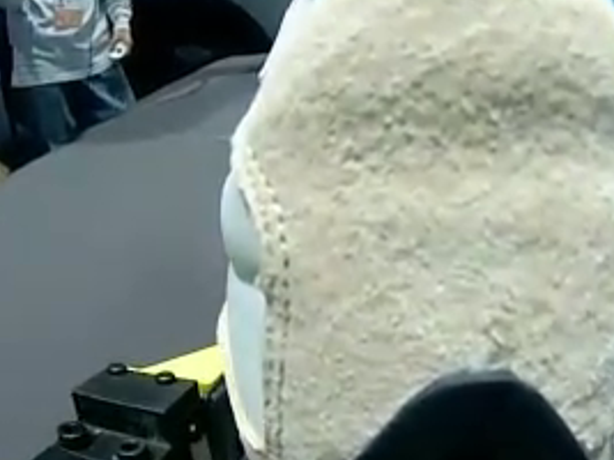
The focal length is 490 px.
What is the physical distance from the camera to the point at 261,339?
0.224 ft

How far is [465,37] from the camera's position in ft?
0.181

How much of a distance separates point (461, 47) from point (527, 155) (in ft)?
0.053

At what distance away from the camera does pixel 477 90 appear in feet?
0.184

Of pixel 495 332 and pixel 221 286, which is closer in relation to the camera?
pixel 495 332

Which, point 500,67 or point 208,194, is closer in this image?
point 500,67

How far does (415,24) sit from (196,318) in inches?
6.38

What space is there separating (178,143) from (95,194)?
0.371ft

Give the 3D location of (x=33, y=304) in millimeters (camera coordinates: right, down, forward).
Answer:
(-135, 39, 209)

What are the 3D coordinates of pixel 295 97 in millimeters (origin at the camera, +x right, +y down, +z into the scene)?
(-2, -17, 63)

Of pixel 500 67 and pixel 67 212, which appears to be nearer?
pixel 500 67

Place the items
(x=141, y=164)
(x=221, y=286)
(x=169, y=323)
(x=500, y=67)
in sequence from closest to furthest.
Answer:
(x=500, y=67), (x=169, y=323), (x=221, y=286), (x=141, y=164)

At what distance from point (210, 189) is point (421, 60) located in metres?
0.274

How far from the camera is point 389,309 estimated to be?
0.061 metres

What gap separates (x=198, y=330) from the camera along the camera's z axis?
0.187m

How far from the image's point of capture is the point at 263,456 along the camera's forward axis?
0.229 ft

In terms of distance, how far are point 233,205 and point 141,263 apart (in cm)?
18.7

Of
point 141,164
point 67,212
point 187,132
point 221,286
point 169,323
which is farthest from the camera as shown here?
point 187,132

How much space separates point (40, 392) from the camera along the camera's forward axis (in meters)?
0.157

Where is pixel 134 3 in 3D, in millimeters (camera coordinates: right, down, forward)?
(-1062, -1233, 2483)

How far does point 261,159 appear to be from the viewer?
0.066m

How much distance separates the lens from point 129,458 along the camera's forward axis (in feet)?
0.219

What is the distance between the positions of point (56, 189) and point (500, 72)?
37.1 cm
